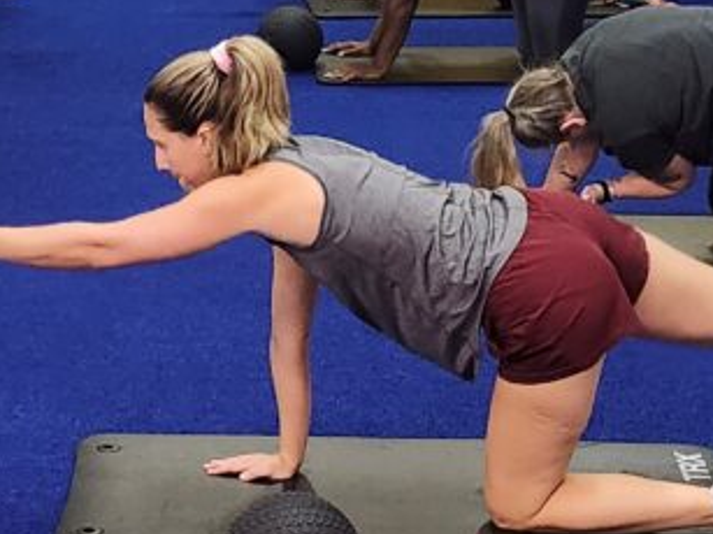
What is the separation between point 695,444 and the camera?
15.5 feet

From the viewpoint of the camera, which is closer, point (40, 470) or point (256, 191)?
point (256, 191)

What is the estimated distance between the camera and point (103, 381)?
16.6 ft

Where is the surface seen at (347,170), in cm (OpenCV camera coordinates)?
(-2, -17, 392)

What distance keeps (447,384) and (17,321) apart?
1.10 metres

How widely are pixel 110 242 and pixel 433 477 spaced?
1001 millimetres

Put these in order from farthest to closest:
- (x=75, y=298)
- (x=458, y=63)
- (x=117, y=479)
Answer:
(x=458, y=63)
(x=75, y=298)
(x=117, y=479)

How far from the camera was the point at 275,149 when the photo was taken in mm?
3901

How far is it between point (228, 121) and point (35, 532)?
0.92 meters

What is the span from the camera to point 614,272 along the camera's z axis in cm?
393

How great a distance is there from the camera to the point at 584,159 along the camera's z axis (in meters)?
5.15

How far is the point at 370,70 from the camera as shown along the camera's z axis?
808 centimetres

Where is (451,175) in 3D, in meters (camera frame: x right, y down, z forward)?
(0.28, -0.28, 6.83)

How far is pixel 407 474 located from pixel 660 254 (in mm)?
718

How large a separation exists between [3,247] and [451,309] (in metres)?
0.77

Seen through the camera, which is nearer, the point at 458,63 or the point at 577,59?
the point at 577,59

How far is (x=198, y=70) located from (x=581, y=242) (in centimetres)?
72

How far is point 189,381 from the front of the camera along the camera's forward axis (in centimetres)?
506

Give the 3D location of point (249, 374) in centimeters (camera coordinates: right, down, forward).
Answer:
(-24, 24, 510)

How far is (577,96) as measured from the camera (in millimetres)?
5036

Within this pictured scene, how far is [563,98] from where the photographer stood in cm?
491

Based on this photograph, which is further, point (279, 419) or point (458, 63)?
point (458, 63)

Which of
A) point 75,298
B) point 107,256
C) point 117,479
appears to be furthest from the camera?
point 75,298
